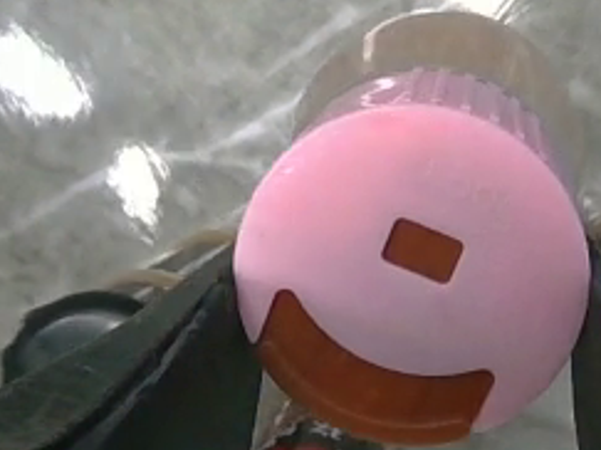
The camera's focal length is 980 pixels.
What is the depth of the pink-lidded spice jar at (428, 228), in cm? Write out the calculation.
Actual size ≈ 4.6 cm
Opposite edges: (241, 228), (584, 228)
Size in pixels = 584 - 241 = 343 px
Depth = focal length × actual size / size in pixels = 980 × 4.6 / 343 = 13.1 cm
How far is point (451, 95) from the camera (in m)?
0.135
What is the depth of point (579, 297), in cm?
12.8
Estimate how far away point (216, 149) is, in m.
0.294
